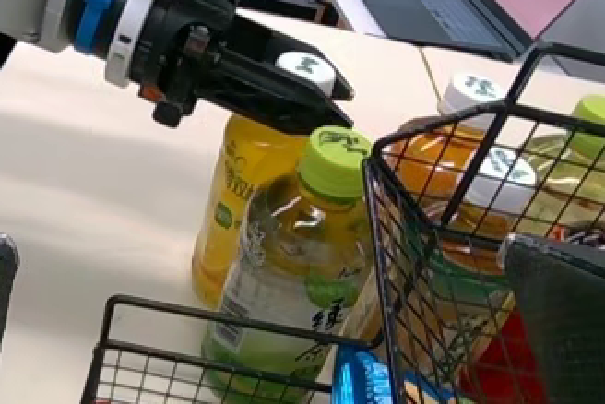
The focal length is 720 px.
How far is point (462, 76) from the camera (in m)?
0.357
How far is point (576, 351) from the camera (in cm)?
8.6
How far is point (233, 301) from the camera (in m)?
0.332
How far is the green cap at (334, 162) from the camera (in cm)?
29.8
